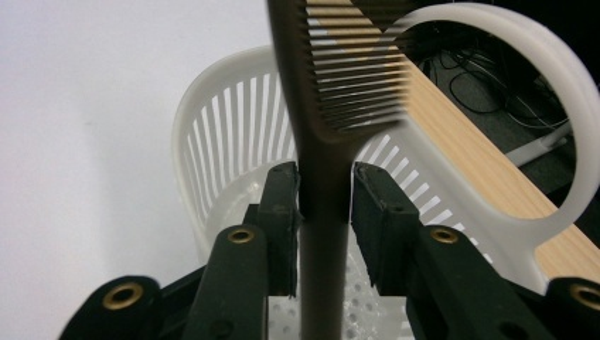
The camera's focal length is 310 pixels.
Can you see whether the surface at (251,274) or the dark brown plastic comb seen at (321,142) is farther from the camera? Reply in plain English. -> The dark brown plastic comb seen at (321,142), by depth.
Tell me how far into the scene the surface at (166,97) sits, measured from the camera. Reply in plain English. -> I'd estimate 22.8 cm.
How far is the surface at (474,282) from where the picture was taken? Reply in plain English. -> About 5.5 cm from the camera.
